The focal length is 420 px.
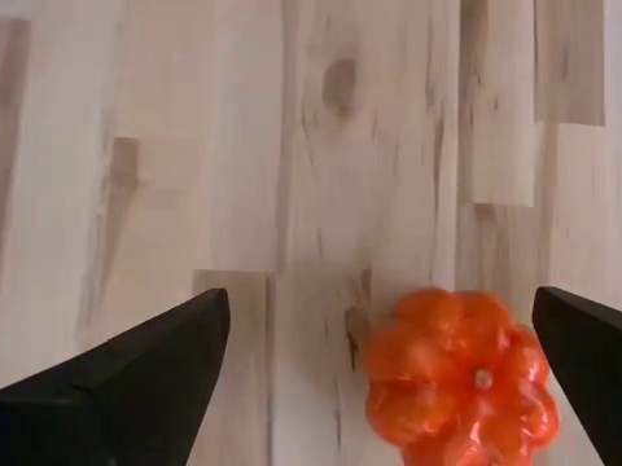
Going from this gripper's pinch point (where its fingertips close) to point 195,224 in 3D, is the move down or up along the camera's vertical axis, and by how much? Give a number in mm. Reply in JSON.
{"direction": "up", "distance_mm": 23}

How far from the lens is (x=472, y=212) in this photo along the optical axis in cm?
21.8

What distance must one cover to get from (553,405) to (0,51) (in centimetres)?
30.1

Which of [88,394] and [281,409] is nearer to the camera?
[88,394]

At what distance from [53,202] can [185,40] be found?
104 millimetres

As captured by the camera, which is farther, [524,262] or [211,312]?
[524,262]

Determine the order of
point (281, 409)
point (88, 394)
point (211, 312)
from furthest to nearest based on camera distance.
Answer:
point (281, 409) > point (211, 312) > point (88, 394)

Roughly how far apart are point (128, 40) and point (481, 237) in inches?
8.23

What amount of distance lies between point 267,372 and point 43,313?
0.109 metres

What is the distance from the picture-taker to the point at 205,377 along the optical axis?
9.5 centimetres

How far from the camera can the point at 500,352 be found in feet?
0.519

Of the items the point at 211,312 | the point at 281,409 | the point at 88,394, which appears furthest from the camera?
the point at 281,409

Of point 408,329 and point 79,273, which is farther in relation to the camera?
point 79,273

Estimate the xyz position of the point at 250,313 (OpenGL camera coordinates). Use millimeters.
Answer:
(-29, -40, -211)

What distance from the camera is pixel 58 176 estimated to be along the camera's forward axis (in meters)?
0.215

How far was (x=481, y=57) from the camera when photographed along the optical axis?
227 millimetres

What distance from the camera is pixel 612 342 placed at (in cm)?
7.5

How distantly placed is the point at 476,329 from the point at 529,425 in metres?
0.040

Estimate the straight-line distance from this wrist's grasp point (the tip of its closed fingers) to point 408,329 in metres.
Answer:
0.072

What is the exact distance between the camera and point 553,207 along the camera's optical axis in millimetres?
219

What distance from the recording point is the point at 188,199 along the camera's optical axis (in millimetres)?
215

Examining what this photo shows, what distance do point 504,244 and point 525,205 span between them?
25 millimetres

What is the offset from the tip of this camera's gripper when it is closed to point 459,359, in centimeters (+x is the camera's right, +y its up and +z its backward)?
(3.8, -3.1, -5.2)

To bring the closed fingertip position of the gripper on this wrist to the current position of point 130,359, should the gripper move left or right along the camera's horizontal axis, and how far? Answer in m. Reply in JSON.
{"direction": "left", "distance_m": 0.050}

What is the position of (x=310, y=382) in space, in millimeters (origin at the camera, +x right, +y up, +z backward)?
(0, -74, -208)

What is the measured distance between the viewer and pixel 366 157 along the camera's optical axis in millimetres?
220

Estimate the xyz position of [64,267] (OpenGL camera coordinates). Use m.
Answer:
(-0.117, -0.016, -0.211)
